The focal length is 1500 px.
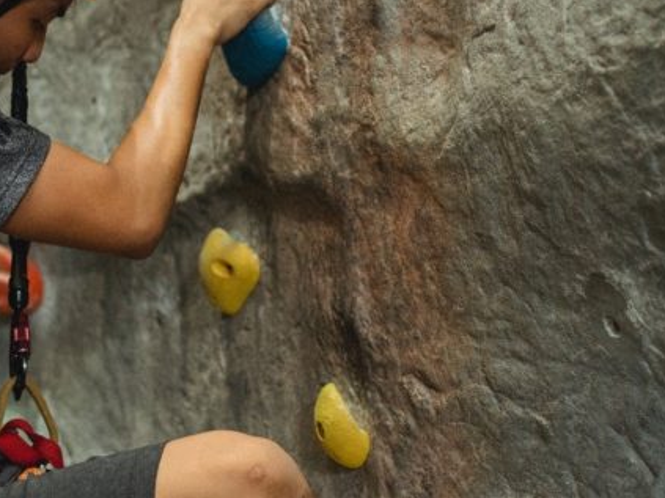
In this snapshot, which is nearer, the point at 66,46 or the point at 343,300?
the point at 343,300

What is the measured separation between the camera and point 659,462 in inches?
67.7

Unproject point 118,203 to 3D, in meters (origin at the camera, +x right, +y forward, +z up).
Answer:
(-0.26, 1.79, 0.05)

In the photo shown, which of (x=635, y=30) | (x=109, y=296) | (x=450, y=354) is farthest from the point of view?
(x=109, y=296)

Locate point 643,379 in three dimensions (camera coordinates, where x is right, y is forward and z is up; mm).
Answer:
(349, 1715, -146)

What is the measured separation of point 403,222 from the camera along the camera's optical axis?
6.34 feet

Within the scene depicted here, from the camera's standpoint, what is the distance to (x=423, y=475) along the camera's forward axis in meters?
1.94

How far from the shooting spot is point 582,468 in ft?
5.87

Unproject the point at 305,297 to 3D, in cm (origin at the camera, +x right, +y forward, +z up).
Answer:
(-4, 209, -7)

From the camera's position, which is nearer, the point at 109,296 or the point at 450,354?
the point at 450,354

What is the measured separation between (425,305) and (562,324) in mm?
209

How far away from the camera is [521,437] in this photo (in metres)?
1.84

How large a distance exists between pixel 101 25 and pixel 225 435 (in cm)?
103

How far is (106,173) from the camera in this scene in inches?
70.5

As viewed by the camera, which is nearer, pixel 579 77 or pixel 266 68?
pixel 579 77

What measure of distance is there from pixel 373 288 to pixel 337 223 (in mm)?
108

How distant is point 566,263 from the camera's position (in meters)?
1.75

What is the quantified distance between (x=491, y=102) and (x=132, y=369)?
93 cm

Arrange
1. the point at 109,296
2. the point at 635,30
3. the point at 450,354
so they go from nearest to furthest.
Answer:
the point at 635,30
the point at 450,354
the point at 109,296

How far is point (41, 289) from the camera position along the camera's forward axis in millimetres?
2679

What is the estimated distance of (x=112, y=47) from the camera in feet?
8.11

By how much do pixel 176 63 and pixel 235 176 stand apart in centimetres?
31

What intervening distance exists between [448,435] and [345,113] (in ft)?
1.43
